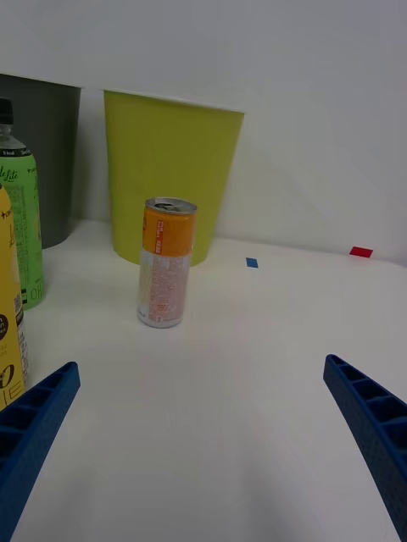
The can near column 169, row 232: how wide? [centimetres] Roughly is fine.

Roughly 5 centimetres.

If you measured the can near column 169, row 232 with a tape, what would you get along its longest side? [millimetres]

Roughly 139 millimetres.

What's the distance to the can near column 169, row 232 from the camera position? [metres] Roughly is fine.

Roughly 0.31 metres.

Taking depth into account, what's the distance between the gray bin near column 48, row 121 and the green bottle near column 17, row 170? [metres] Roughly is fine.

Roughly 0.19 metres.

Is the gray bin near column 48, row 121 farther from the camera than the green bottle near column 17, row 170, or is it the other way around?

The gray bin.

